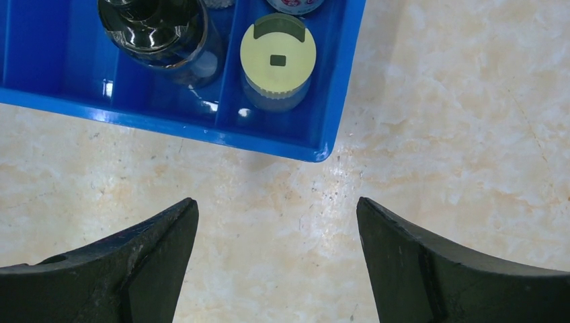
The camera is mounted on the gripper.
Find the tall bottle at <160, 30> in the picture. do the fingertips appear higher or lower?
In the picture, the fingertips appear lower than the tall bottle at <160, 30>.
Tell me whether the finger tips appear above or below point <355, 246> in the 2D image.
The finger tips appear above point <355, 246> in the 2D image.
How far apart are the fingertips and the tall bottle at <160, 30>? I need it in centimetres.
It measures 12.0 cm.
